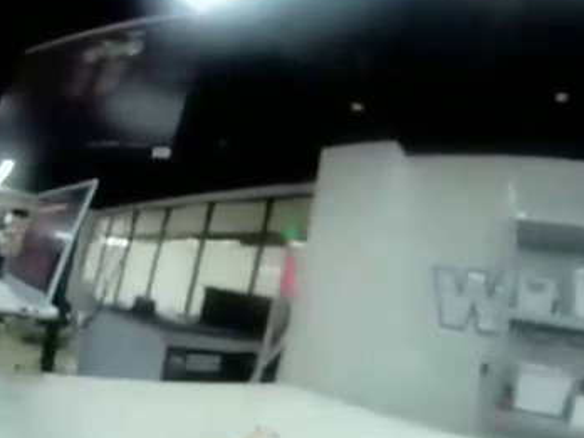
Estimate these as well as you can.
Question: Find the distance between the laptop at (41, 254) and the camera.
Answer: 0.58 m

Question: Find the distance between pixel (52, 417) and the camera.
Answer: 0.35 m

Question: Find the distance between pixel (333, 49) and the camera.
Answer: 2.59 m

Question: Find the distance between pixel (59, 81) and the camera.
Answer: 0.66 m

